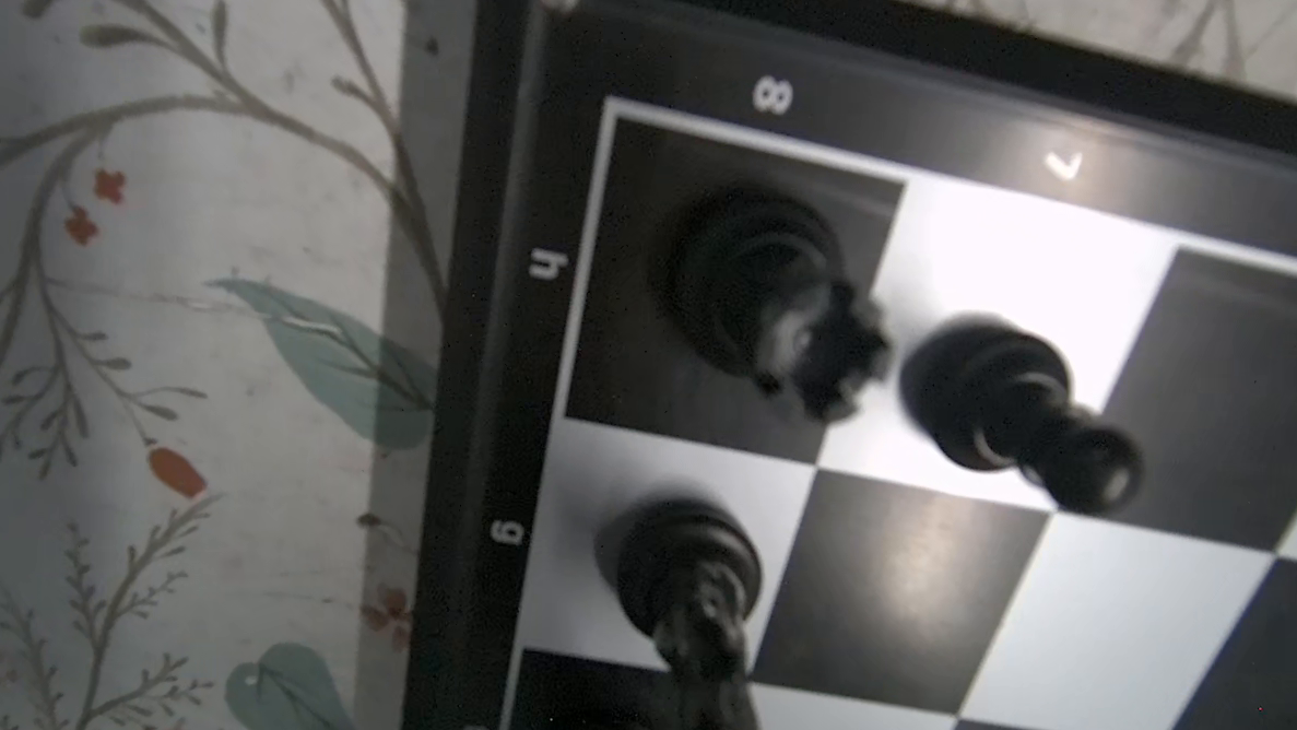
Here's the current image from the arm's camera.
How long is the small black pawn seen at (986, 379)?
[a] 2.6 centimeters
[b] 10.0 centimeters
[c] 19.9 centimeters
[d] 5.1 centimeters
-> [a] 2.6 centimeters
